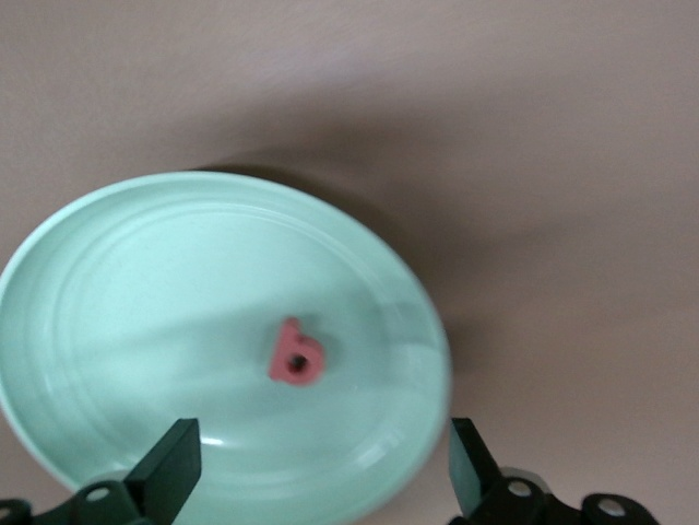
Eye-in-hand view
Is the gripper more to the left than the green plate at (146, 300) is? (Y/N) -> N
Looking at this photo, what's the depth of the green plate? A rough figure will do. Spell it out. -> one hundred ninety-five millimetres
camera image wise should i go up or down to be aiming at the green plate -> up
